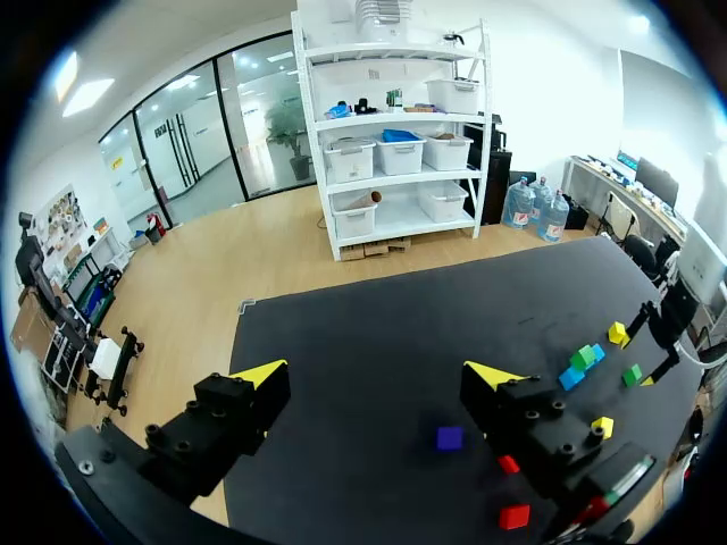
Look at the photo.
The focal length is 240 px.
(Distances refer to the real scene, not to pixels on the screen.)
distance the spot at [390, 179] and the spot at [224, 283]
~1.47 m
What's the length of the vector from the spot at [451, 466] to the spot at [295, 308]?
It's about 0.38 m.
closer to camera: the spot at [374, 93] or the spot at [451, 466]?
The spot at [451, 466] is the nearer one.
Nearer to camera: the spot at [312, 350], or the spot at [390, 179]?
The spot at [312, 350].
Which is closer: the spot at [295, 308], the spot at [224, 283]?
The nearer one is the spot at [295, 308].
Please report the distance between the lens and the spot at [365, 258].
About 1.72 m from the camera.
